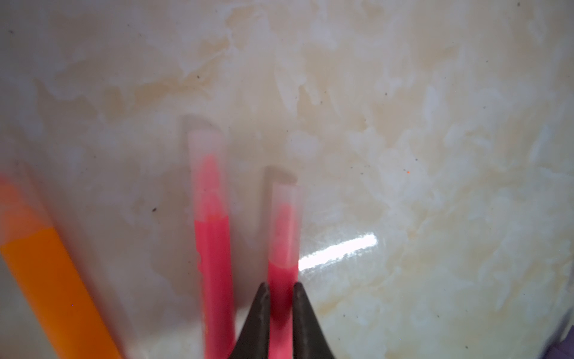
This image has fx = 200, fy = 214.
**Question:** In the direction the gripper is pointing, how far off is the pink-red pen at (281, 273)?
**Answer:** 1.1 centimetres

**Question:** Determine whether the orange pen at (52, 295) is within 20 centimetres of the end-effector fingertips. Reply YES or NO.
**Answer:** YES

**Question:** Find the left/right offset of the pink-red pen at (281, 273) relative to the tips of the gripper.
**Answer:** right: 0.2 centimetres

